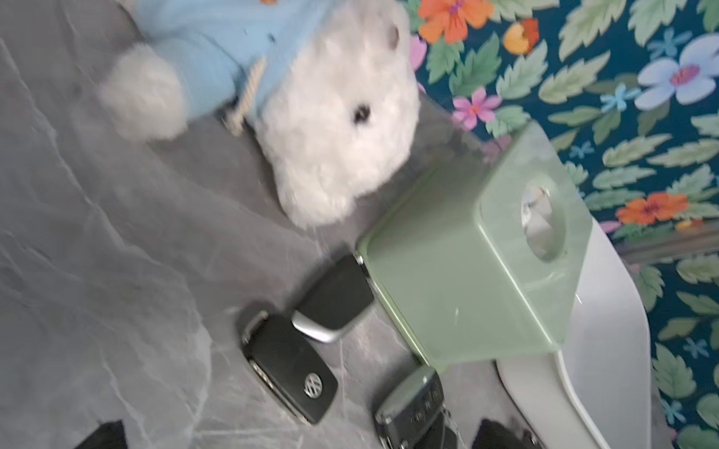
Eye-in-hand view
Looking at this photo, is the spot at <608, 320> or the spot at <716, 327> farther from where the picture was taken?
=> the spot at <716, 327>
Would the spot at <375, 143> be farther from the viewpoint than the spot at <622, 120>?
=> no
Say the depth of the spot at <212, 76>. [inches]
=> 7.6 inches
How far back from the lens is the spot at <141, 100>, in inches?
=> 6.5 inches
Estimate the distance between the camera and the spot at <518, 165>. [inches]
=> 11.5 inches
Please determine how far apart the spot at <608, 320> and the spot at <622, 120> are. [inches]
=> 9.4 inches
